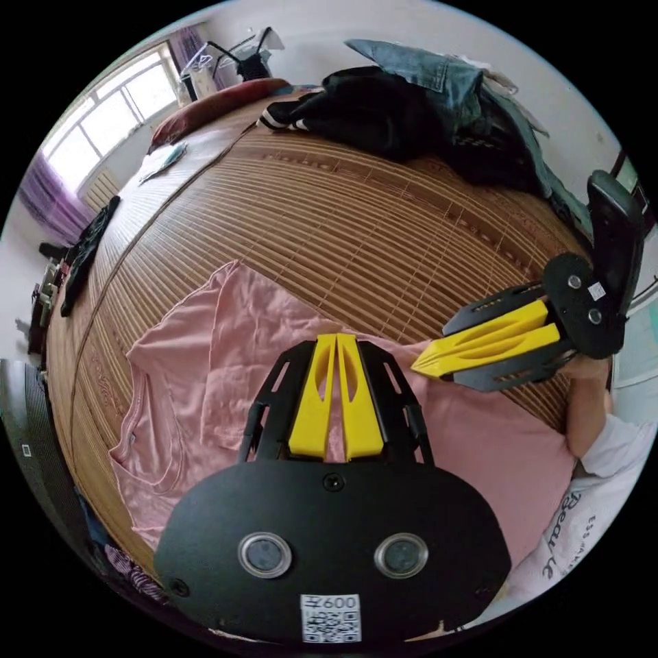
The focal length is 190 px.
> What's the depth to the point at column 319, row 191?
roughly 13.6 inches
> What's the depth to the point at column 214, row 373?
roughly 10.1 inches
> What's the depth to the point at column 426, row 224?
roughly 12.4 inches
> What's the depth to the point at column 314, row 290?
roughly 11.6 inches
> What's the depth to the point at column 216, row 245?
roughly 12.7 inches
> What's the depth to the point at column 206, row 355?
roughly 10.6 inches
